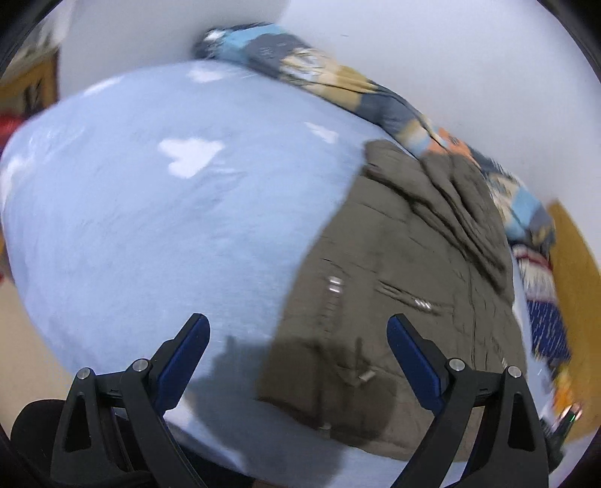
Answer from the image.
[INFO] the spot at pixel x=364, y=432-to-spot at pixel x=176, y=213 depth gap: 7 centimetres.
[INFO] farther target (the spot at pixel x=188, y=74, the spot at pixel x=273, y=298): The spot at pixel x=188, y=74.
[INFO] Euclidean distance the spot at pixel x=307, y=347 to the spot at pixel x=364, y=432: 10 centimetres.
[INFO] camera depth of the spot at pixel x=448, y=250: 33 centimetres.
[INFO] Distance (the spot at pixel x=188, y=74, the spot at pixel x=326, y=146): 43 centimetres.
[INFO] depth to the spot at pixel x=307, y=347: 16 centimetres.
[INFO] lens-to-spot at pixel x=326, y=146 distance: 41 centimetres.
